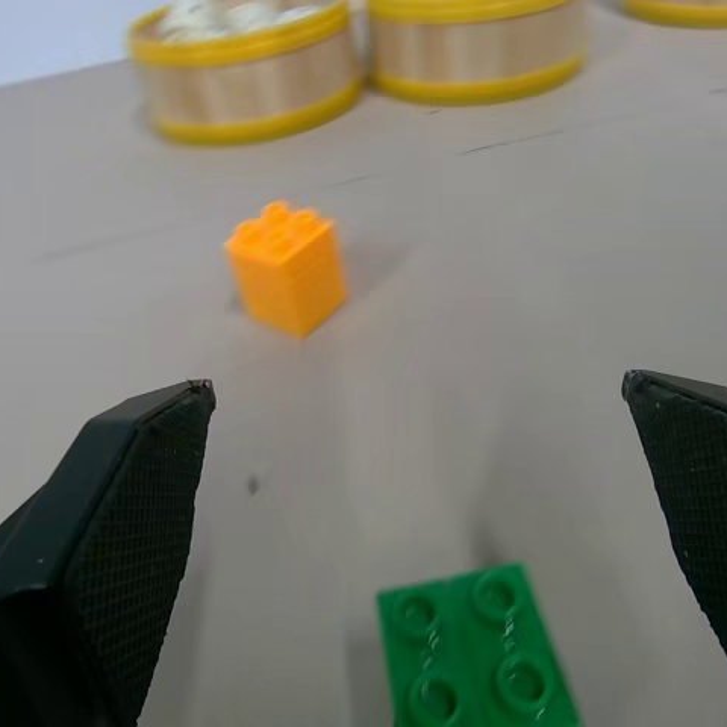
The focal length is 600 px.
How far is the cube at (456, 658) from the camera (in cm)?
10.5
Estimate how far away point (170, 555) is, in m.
0.079
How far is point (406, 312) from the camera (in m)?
0.233
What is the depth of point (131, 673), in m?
0.067
